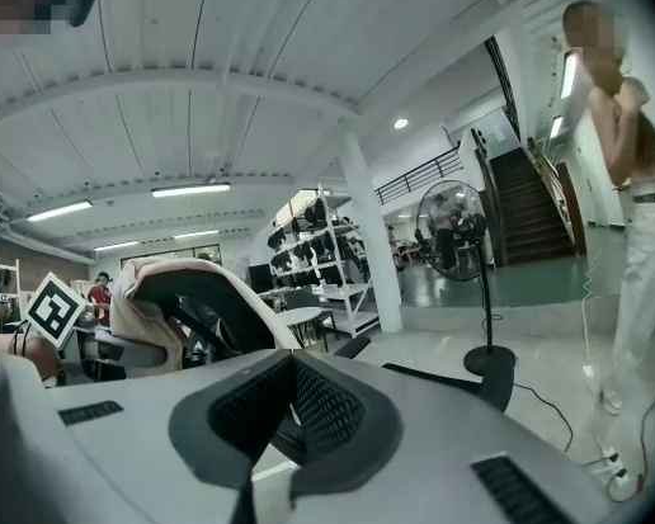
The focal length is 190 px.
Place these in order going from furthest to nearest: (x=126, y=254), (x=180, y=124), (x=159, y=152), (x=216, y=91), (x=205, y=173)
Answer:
(x=126, y=254), (x=205, y=173), (x=159, y=152), (x=180, y=124), (x=216, y=91)

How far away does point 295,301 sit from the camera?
7.110 ft

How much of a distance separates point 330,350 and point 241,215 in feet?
12.785

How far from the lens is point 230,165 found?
2598 millimetres

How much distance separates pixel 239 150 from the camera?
7.603 feet

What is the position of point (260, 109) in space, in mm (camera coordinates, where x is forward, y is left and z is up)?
(1724, 701, 1734)

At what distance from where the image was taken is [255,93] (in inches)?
52.27

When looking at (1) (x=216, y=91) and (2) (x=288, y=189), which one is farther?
(2) (x=288, y=189)

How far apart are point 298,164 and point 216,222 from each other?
2.523 m

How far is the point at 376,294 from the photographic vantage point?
2.445 m

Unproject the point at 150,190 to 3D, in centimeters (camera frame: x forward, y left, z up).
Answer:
(213.4, 274.1, 112.1)

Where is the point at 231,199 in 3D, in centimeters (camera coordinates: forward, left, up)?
(375.6, 208.5, 138.0)

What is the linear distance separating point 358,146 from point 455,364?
274.9cm

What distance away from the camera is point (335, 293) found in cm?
236.1

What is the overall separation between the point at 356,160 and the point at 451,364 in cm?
250.9

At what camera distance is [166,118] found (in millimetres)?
1294

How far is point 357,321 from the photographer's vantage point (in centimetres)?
251.0

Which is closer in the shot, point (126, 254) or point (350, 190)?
point (350, 190)

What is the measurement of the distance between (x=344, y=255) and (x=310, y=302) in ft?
2.231

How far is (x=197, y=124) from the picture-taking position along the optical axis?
5.191 ft

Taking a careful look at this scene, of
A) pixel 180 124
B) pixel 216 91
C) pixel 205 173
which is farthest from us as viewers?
pixel 205 173

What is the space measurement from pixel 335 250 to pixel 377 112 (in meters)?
1.769

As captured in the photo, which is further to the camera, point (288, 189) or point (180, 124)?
point (288, 189)
